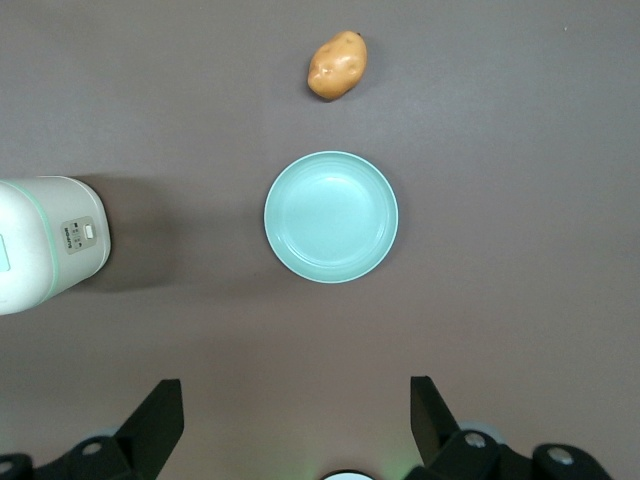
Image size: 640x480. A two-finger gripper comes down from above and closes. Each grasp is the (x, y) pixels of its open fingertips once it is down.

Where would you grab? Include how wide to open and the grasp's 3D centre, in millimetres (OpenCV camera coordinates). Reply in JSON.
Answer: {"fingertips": [[320, 40], [354, 95]], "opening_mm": 86, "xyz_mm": [18, -237, 528]}

